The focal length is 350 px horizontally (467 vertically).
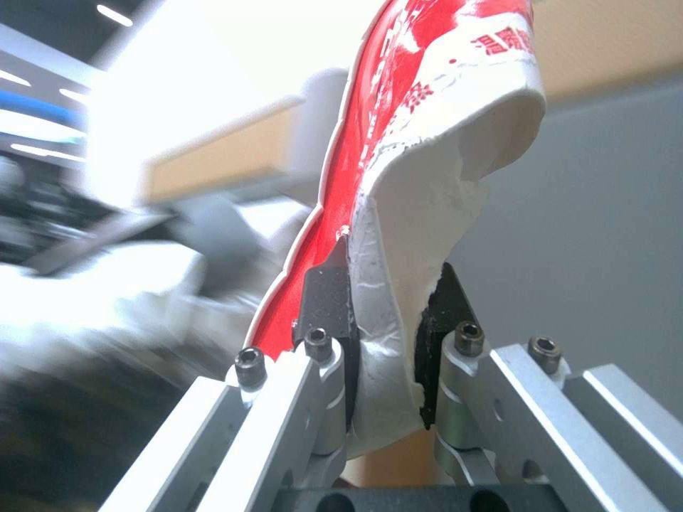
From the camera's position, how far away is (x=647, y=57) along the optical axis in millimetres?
563

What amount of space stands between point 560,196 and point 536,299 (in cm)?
15.8

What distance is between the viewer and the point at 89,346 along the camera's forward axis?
628 mm

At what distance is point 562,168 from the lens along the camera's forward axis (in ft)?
2.145

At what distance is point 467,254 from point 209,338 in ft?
2.135

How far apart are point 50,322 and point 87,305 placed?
2.16 inches

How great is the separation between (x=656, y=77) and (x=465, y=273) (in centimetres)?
40.7

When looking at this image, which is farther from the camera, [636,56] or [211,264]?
[211,264]

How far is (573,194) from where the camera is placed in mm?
646

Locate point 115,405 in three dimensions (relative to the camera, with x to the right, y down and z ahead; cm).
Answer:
(-46.7, 23.1, 70.6)

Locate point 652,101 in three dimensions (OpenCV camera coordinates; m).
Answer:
(0.508, -0.191, 0.564)

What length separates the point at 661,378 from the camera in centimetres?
57.9

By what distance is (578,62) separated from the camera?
62.3 centimetres

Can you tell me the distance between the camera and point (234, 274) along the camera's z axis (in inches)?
37.96

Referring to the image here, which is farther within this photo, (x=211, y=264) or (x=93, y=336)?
(x=211, y=264)

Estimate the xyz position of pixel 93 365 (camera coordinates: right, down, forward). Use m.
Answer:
(-0.476, 0.157, 0.656)

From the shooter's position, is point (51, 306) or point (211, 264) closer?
point (51, 306)

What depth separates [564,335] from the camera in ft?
2.193

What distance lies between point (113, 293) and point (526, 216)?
32.33 inches

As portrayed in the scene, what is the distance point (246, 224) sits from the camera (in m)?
1.017

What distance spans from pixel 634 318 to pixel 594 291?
0.066m
